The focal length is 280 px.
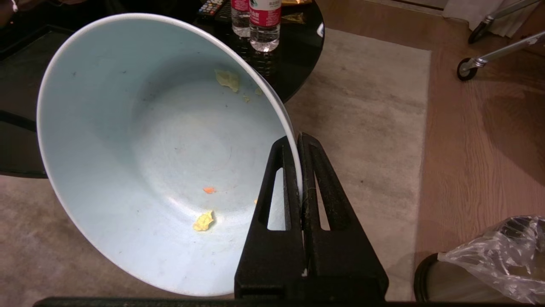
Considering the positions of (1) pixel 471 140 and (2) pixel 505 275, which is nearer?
(2) pixel 505 275

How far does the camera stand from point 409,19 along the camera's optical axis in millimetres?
1535

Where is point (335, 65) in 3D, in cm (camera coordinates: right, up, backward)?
(30.1, 42.6, -128.5)

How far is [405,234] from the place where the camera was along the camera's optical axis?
0.82 metres

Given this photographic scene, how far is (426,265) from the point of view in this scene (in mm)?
766

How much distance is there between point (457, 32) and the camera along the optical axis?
1.47 m

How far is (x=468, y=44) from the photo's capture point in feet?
4.63

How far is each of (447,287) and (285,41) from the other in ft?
2.31

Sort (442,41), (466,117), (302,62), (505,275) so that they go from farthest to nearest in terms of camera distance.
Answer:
(442,41) > (466,117) > (302,62) > (505,275)

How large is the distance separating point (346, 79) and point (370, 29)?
453mm

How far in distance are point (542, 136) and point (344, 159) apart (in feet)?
2.71

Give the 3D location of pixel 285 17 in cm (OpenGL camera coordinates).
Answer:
(3.8, 36.2, -71.5)

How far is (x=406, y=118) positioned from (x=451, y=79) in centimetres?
38.4

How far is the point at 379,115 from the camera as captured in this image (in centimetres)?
109.8

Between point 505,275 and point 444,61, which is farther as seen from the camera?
point 444,61

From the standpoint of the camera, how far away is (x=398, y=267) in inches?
30.13

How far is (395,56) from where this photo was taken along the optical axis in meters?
1.33
